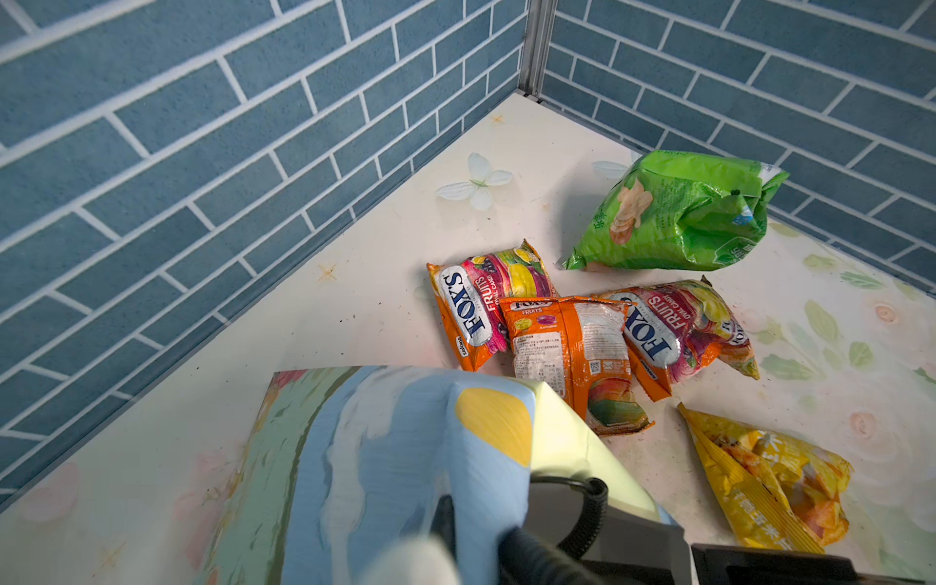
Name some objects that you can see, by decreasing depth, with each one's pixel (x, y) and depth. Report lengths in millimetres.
1. orange candy bag: [468, 294], 367 mm
2. green snack bag: [670, 209], 320 mm
3. orange candy bag: [673, 331], 318 mm
4. orange candy bag: [577, 346], 318 mm
5. yellow snack bag: [774, 490], 274 mm

